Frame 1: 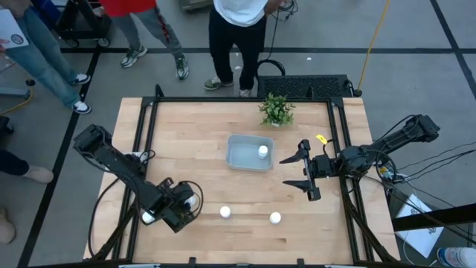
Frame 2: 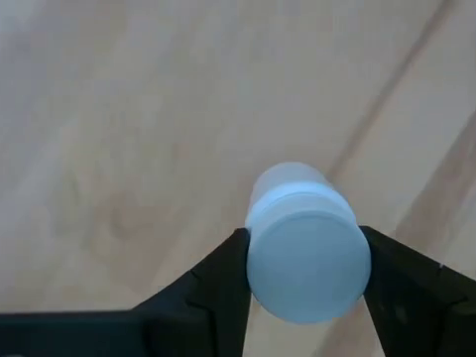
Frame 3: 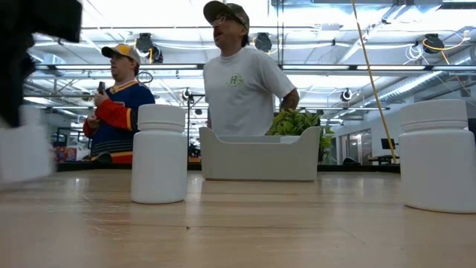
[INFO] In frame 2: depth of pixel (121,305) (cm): 18.3
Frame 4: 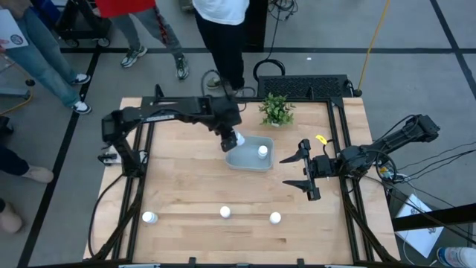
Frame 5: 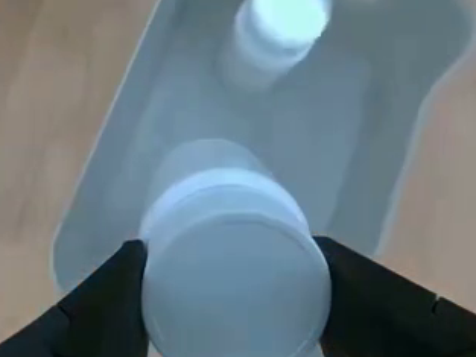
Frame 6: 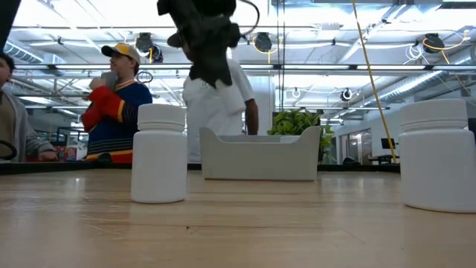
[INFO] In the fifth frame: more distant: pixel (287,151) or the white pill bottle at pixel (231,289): pixel (287,151)
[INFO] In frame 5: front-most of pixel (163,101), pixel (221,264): pixel (221,264)
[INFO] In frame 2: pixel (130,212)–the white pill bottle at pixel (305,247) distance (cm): 12.4
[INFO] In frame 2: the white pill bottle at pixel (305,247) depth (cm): 9.1
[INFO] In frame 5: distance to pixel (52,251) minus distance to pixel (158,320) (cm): 15.6
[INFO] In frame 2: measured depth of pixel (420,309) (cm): 6.2
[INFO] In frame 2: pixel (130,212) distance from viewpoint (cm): 18.6
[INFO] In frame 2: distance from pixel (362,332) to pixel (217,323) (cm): 13.7
